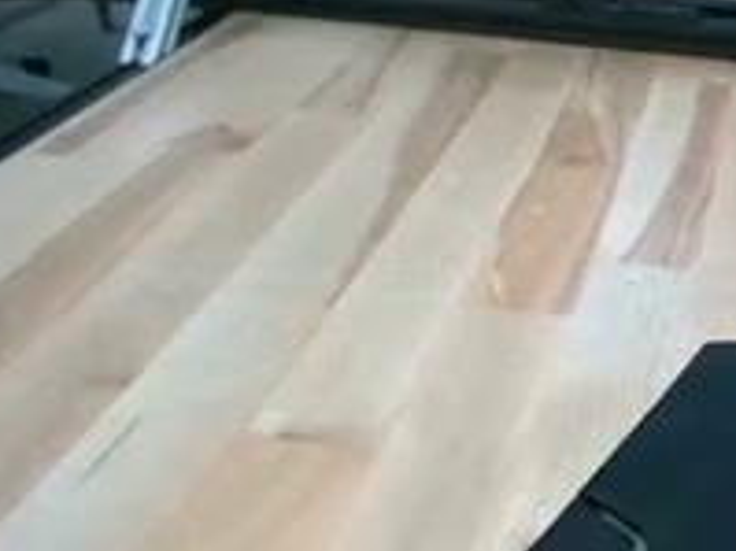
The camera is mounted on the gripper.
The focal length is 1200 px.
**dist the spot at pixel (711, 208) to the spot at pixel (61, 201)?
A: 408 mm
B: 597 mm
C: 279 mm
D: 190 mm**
C: 279 mm

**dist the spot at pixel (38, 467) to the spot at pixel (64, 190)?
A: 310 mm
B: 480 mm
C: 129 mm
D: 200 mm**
D: 200 mm

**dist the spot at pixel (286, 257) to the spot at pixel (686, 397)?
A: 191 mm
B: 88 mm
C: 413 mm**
C: 413 mm

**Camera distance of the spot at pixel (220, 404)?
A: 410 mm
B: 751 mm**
A: 410 mm

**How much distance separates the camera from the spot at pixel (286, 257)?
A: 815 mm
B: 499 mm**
B: 499 mm

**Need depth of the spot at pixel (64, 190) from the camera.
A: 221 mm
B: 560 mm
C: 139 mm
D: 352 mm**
B: 560 mm

